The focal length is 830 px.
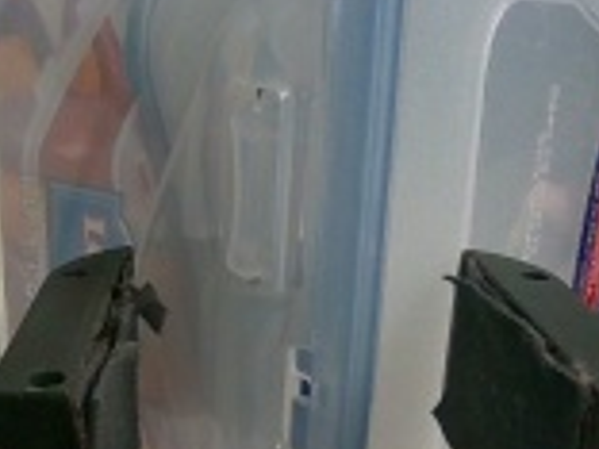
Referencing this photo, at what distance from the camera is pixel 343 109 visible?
0.092 m

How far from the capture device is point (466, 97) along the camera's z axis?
12.0cm

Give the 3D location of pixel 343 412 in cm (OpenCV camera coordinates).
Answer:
(0.5, 2.2, 9.6)

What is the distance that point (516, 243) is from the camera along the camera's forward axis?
0.164 metres

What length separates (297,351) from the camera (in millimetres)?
98

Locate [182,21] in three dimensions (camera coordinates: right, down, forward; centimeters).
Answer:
(-1.5, -2.5, 10.4)

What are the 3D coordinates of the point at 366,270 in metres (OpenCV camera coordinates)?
(0.007, 0.005, 0.095)

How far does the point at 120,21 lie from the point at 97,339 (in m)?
0.050

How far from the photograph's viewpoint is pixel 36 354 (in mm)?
79

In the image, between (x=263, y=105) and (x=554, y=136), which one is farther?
(x=554, y=136)

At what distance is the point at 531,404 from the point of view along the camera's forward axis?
0.085m

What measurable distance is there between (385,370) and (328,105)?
0.034 m

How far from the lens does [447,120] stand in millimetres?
115

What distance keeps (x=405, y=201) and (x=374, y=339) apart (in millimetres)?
18

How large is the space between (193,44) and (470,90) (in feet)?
0.136

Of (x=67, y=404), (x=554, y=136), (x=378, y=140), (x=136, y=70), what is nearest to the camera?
(x=67, y=404)

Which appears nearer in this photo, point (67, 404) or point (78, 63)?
point (67, 404)

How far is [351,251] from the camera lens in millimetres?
94

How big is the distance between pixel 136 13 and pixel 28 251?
0.190 feet

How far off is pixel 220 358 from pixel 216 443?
0.013m

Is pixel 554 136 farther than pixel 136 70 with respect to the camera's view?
Yes

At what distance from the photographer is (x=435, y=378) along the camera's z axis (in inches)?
4.98

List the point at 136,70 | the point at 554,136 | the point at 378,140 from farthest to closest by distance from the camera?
the point at 554,136
the point at 136,70
the point at 378,140
